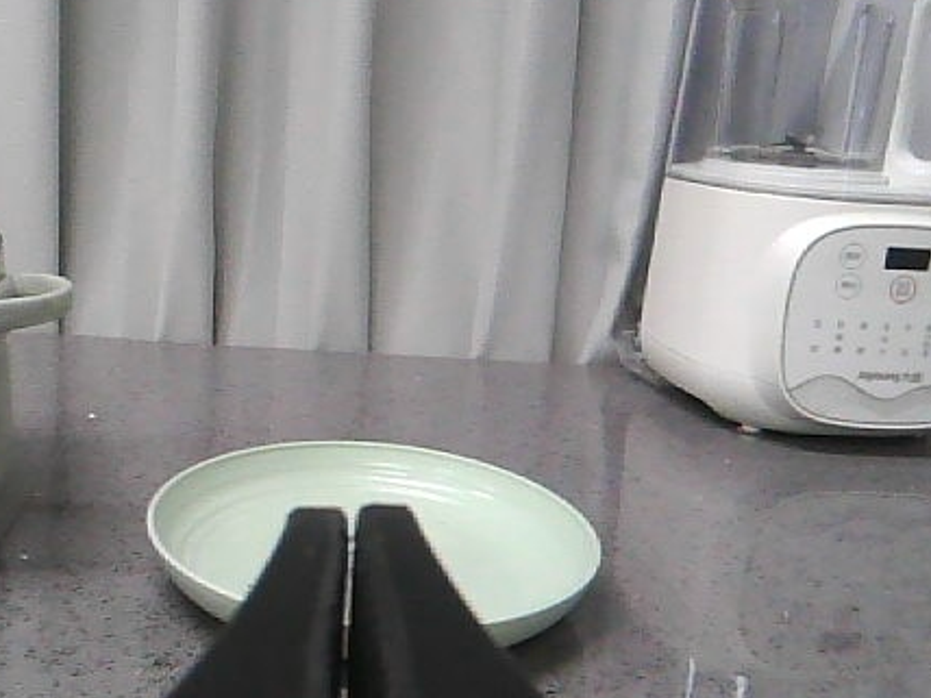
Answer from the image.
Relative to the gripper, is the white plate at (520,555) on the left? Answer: No.
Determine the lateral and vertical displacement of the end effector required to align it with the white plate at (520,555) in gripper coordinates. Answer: 0.078 meters right and 0.205 meters down.
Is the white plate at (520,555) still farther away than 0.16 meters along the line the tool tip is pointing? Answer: Yes.
